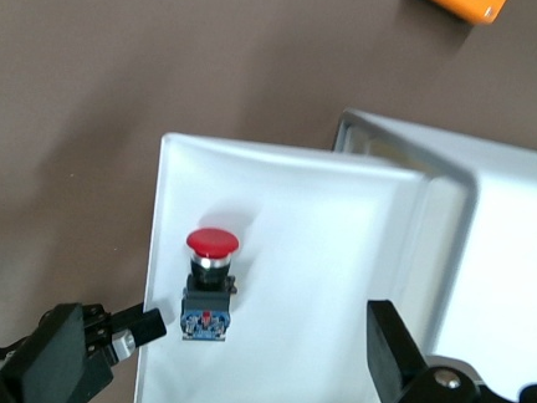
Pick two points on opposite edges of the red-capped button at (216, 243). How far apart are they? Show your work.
Real span ≈ 3.5 cm
Endpoints: (187, 243), (238, 243)
Span in the image = 238 − 187 = 51 px
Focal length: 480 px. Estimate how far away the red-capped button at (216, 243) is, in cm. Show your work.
Distance = focal length × real span / span in the image = 480 × 3.5 / 51 = 32.9 cm
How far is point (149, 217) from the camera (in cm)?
52.5
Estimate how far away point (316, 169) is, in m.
0.330
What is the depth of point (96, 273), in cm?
53.3
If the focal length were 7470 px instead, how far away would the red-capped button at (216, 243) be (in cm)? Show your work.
Distance = focal length × real span / span in the image = 7470 × 3.5 / 51 = 512.6 cm
